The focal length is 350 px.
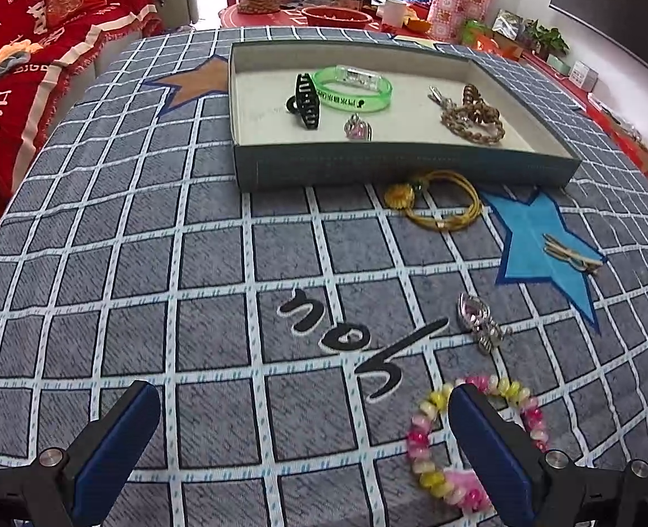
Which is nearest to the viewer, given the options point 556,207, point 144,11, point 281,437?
point 281,437

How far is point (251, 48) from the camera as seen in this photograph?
0.306 metres

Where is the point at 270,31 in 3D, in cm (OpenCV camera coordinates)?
(-7.5, -35.8, 44.0)

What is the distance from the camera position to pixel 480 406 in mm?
90

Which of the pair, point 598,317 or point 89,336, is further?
point 598,317

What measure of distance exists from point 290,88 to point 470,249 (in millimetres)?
220

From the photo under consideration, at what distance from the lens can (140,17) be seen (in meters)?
1.408

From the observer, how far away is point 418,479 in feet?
0.389

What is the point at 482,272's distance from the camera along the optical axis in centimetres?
18.8

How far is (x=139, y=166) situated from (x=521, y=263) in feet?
0.883

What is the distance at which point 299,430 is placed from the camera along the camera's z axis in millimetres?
129

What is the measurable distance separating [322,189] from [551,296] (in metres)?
0.162

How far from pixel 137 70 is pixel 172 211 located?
29.4cm

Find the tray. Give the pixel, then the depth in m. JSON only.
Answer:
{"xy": [405, 163], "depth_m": 0.211}

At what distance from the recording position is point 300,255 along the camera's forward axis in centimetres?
18.2

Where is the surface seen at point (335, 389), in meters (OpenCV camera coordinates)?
(0.005, 0.053, 0.140)

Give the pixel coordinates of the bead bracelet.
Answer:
(418, 440)

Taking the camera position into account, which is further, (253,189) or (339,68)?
(339,68)

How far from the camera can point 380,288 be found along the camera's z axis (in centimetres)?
17.4
